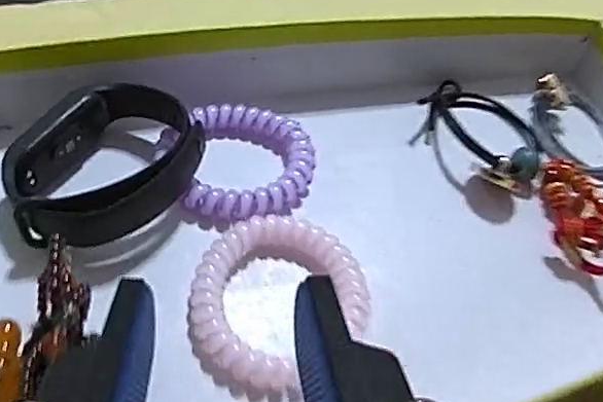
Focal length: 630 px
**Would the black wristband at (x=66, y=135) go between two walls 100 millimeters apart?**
yes

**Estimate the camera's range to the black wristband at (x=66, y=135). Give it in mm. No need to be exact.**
roughly 202 millimeters

